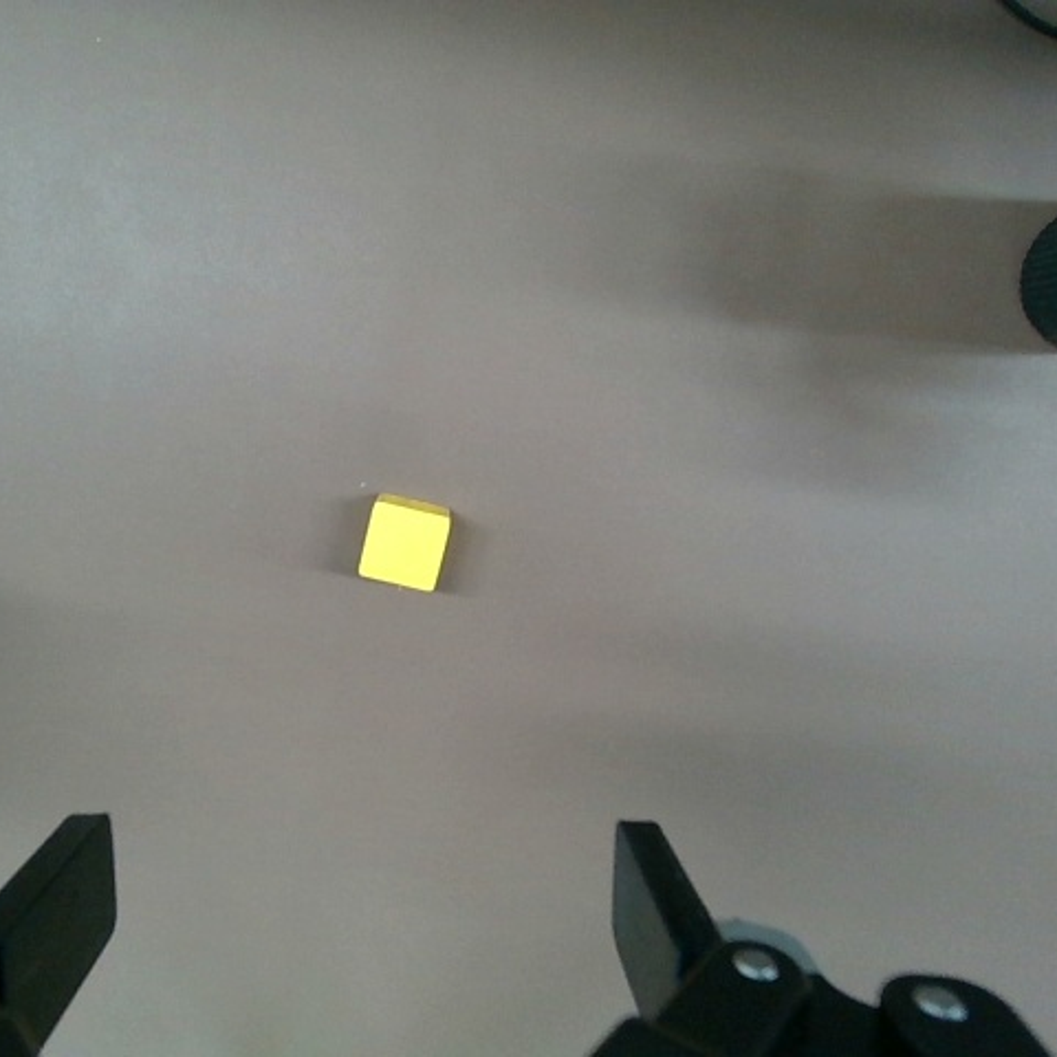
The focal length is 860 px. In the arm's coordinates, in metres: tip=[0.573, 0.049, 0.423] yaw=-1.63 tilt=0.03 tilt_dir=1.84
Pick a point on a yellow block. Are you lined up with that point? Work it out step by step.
Yellow block: pixel (406, 540)
Where the gripper would land: (422, 552)
Offset right in the picture: about -0.009 m
Offset up in the picture: about 0.006 m
Picture right, in the arm's axes = (cos(yaw), sin(yaw)) = (cos(-1.63), sin(-1.63)) = (-0.059, -0.998)
Picture up, in the arm's axes = (-sin(yaw), cos(yaw)) = (0.998, -0.059)
Move = offset right * picture right + offset up * picture up = -0.009 * (-0.059, -0.998) + 0.006 * (0.998, -0.059) = (0.007, 0.009) m
Target = tip + move = (0.573, 0.049) + (0.007, 0.009) = (0.580, 0.058) m
Length of the move = sqrt(0.007^2 + 0.009^2) = 0.011 m
Lined up (within 0.02 m)? 0.011 < 0.02, so yes
